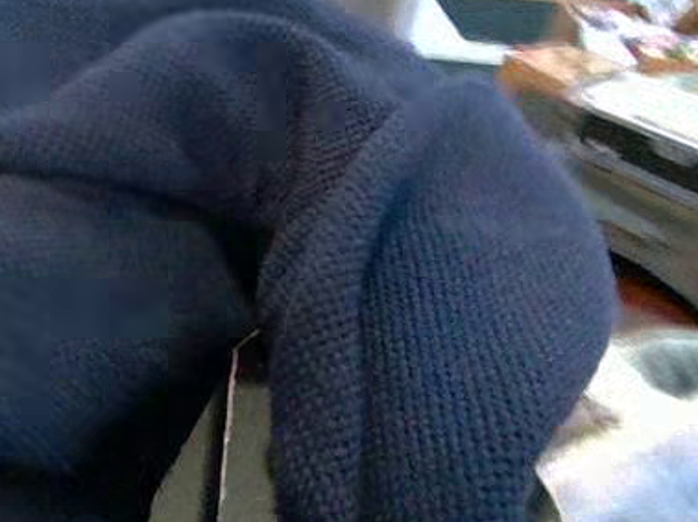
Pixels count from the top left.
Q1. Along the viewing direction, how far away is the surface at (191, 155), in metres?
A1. 0.090

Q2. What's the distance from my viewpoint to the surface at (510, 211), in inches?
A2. 3.1

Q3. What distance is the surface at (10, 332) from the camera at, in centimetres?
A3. 6.9

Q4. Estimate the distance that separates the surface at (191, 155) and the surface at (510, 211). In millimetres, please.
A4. 39

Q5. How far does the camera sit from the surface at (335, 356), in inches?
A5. 2.6

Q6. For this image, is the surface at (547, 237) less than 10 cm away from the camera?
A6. Yes

